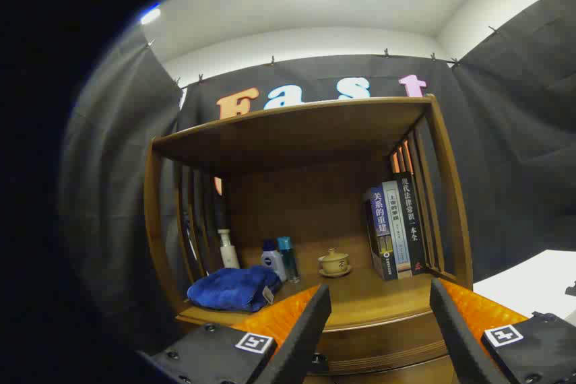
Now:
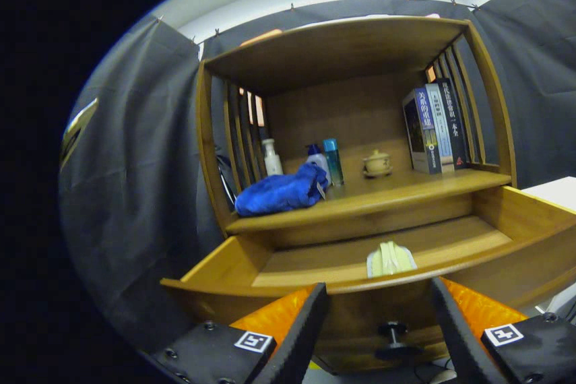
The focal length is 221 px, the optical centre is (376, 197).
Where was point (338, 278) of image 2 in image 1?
hidden
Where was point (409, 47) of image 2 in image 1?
[368, 134]
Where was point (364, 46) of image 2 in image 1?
[318, 137]
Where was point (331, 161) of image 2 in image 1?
[286, 259]
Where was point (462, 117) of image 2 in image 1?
[421, 217]
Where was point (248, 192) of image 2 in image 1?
[198, 285]
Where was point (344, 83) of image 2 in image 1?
[305, 170]
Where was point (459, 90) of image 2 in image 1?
[418, 184]
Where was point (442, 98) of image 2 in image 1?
[401, 197]
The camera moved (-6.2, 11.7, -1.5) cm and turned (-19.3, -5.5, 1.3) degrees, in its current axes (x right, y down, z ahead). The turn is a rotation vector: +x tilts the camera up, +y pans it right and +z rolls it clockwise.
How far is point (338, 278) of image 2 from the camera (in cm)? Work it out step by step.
In image 1: hidden, so can't triangulate
Depth ≈ 35.5 cm
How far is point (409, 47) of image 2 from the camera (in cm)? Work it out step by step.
In image 1: (368, 134)
Lens distortion: too large to triangulate
Depth ≈ 43.1 cm
